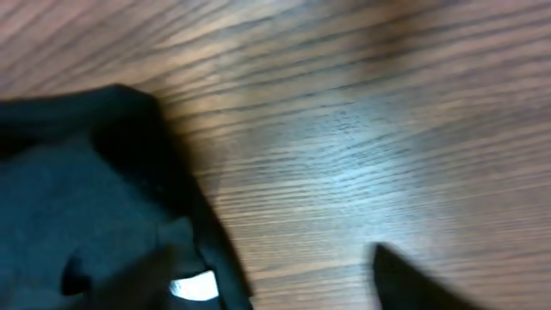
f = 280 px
Question: Quick sanity check: is the black cloth at [104, 201] closer than 60 millimeters to the end effector tips? Yes or no?
Answer: No

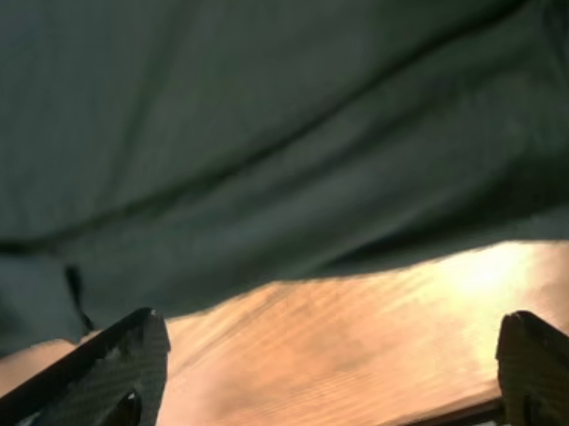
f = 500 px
Question: Quick sanity check: is the black cloth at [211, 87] closer than 160 millimeters to the end effector tips? Yes or no?
Answer: No

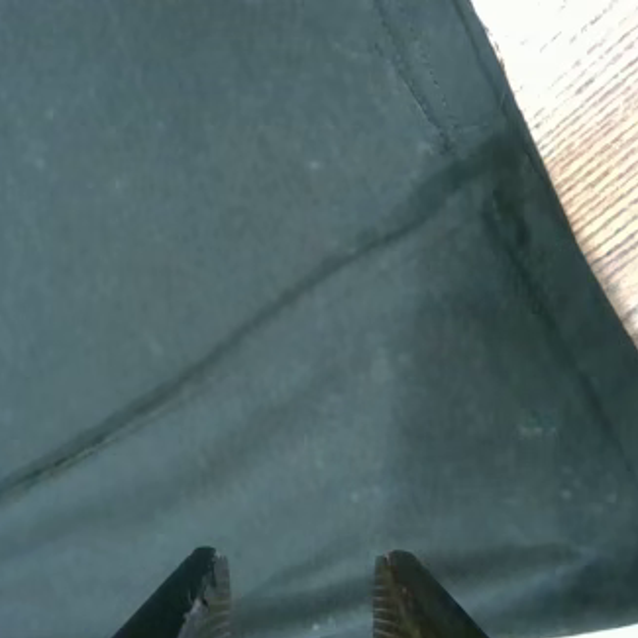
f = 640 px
Question: Quick sanity check: is the black cloth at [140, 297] closer than 91 millimeters to the end effector tips? Yes or no?
Answer: No

